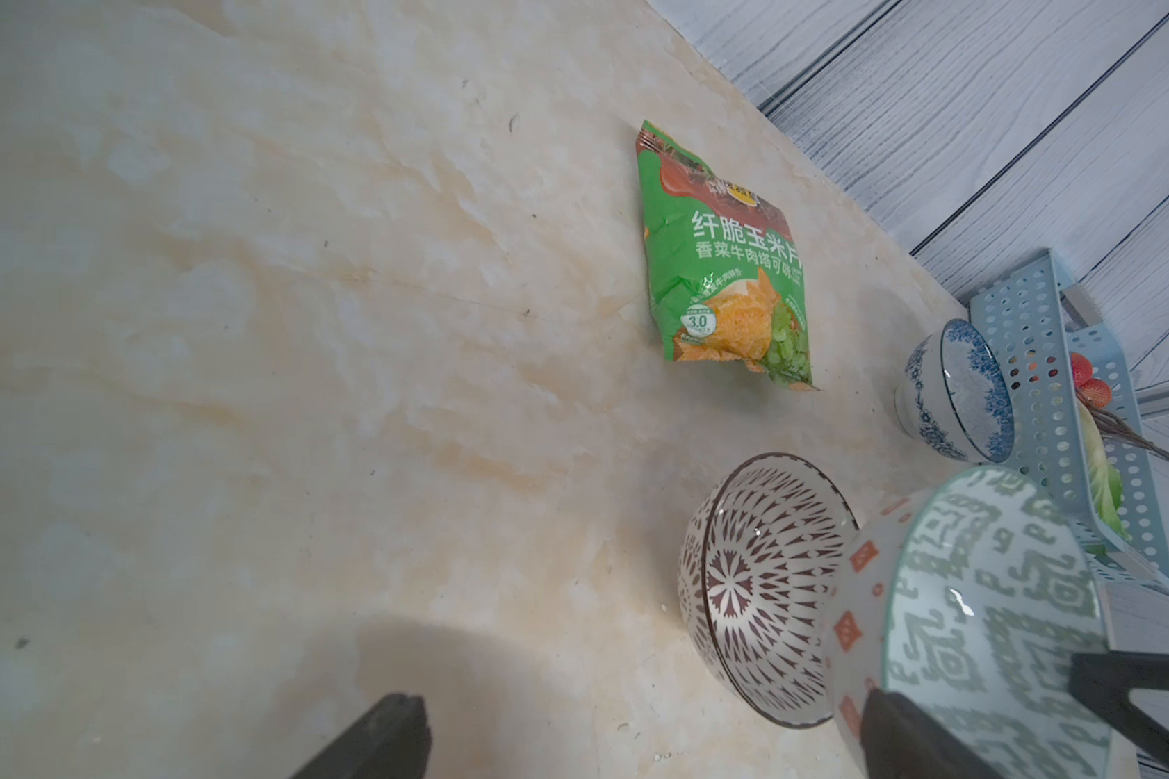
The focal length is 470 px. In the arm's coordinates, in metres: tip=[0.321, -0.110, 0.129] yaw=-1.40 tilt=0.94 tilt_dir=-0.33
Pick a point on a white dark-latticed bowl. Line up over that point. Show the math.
White dark-latticed bowl: pixel (773, 525)
Spot straight below the gripper: (466, 649)
Offset right in the picture: about 0.145 m
Offset up in the picture: about 0.052 m
Picture right, in the arm's axes = (cos(yaw), sin(yaw)) = (cos(-1.40), sin(-1.40)) = (0.170, -0.985)
Picture up, in the arm's axes = (-sin(yaw), cos(yaw)) = (0.985, 0.170)
Move = offset right * picture right + offset up * picture up = 0.145 * (0.170, -0.985) + 0.052 * (0.985, 0.170) = (0.076, -0.134) m
Target = tip + move = (0.321, -0.110) + (0.076, -0.134) = (0.397, -0.244) m
Distance to move = sqrt(0.076^2 + (-0.134)^2) = 0.154 m
Lined up to begin with (within 0.02 m)? 0.154 >= 0.02, so no
